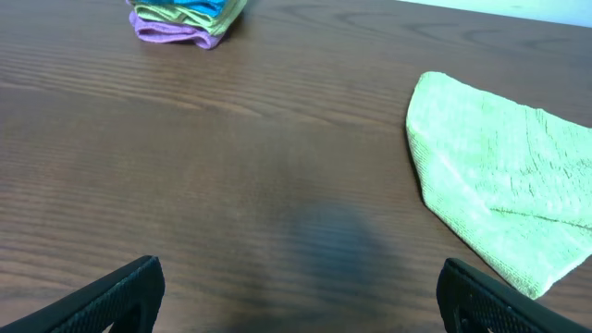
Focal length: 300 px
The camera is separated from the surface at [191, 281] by 19.9 centimeters.
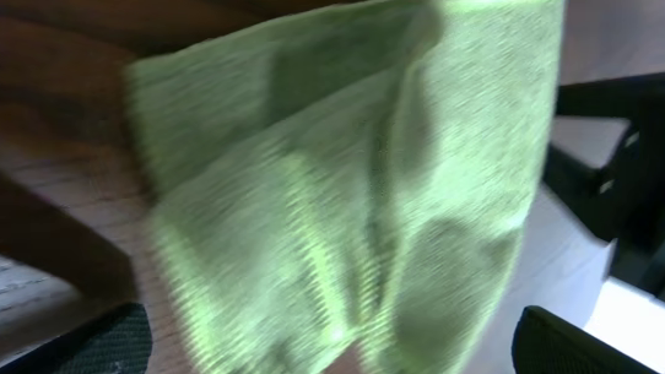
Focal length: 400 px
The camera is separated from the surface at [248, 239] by 10.4 centimeters.
